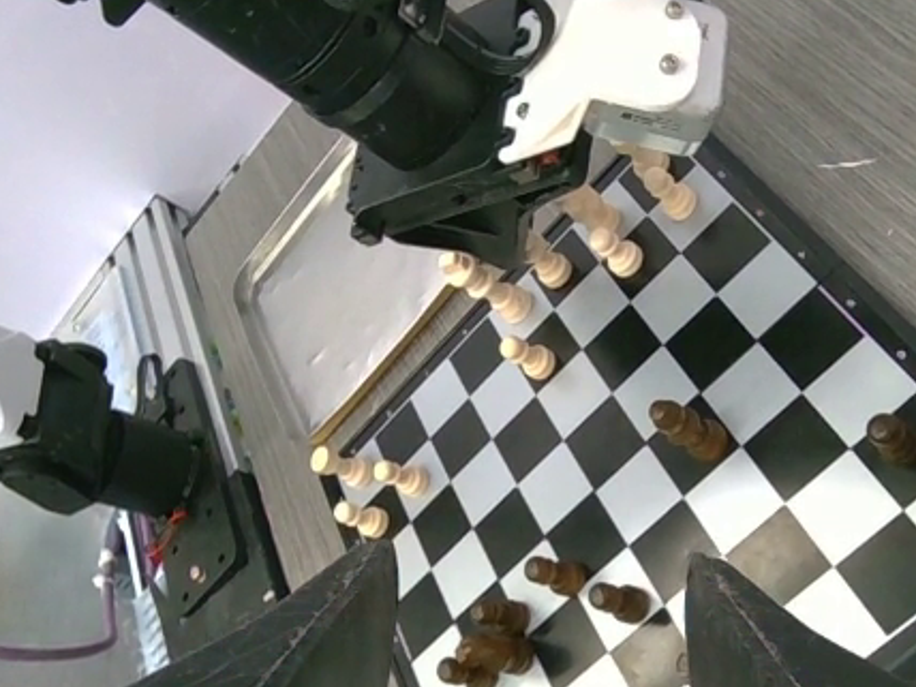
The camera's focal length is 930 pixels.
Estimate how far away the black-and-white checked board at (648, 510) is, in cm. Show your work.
True size ≈ 27.7 cm
Edge pixels: (403, 685), (907, 326)
Size in pixels = √((907 - 403)² + (685 - 326)²) = 619 px
Distance from the camera = focal length × true size / size in pixels = 930 × 27.7 / 619 = 41.6 cm
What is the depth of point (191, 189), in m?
0.821
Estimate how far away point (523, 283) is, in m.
0.476
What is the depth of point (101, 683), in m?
0.642
